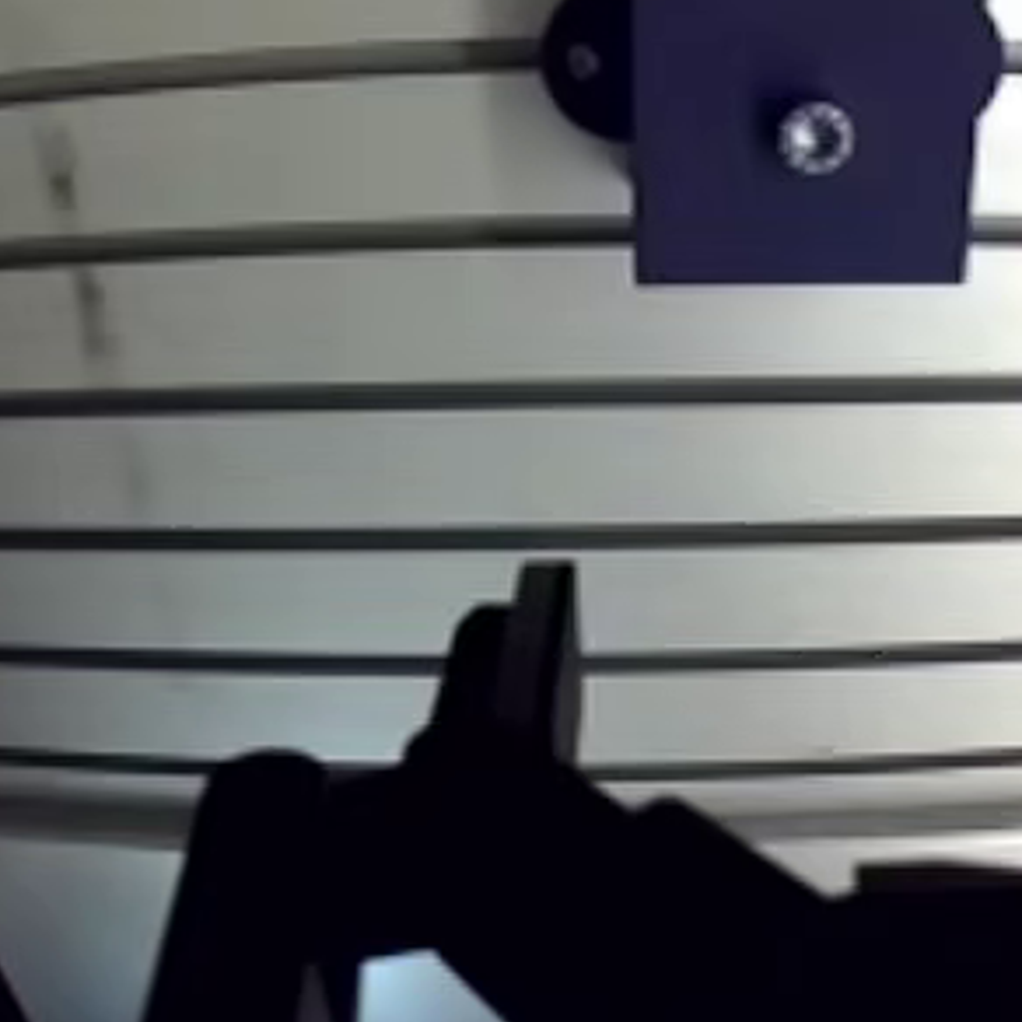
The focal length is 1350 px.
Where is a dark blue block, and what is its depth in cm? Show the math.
Pixel: (806, 15)
Edges: (635, 98), (985, 98)
Span in pixels = 985 - 635 = 350 px
True span ≈ 7.5 cm
Distance = focal length * true span / span in pixels = 1350 * 7.5 / 350 = 28.9 cm
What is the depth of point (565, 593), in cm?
15.7
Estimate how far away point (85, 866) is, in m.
0.467
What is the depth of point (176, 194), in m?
0.353
